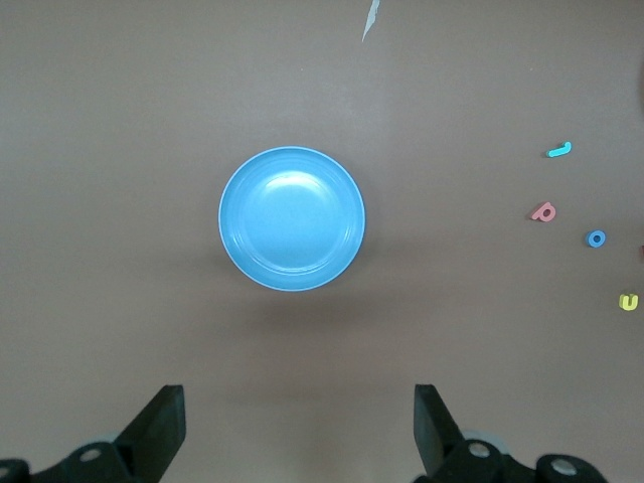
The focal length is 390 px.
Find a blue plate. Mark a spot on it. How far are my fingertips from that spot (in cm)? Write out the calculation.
Where the fingertips would meet: pixel (300, 393), depth ~ 16.4 cm
Blue plate: pixel (293, 217), depth ~ 54.4 cm
Forward = object depth - fingertip depth = 54.4 - 16.4 = 38.0 cm
Right of the fingertips ~ -3.4 cm
Down from the fingertips ~ -10.1 cm
Distance = sqrt(forward**2 + right**2 + down**2) = sqrt(38.0**2 + (-3.4)**2 + (-10.1)**2) = 39.5 cm
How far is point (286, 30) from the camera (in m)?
0.504
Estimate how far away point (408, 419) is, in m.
0.617
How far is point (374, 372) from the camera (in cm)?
60.0
